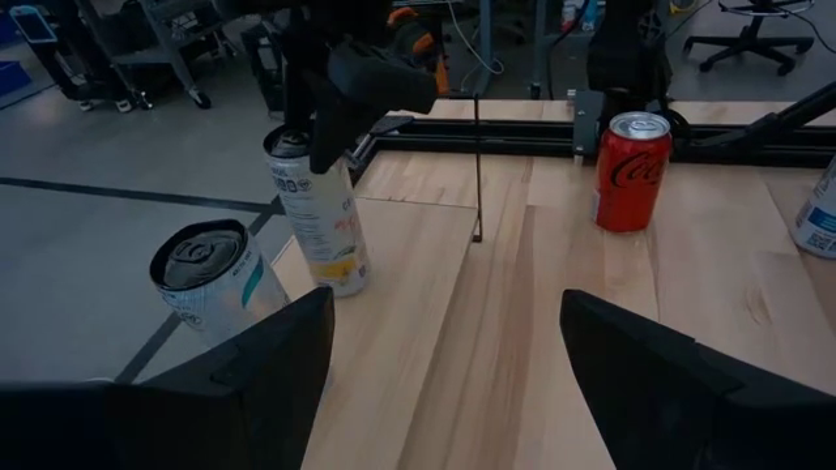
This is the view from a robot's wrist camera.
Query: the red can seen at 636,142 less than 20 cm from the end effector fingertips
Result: No.
